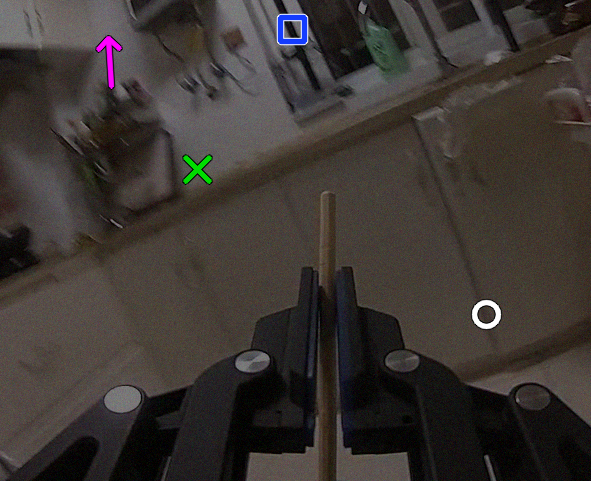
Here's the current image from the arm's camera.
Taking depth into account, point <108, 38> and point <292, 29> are 0.90 m apart.
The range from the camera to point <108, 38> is 1.63 m.
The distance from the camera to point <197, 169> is 1.71 m.
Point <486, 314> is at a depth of 0.97 m.
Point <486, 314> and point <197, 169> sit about 1.26 m from each other.
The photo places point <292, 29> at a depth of 1.48 m.
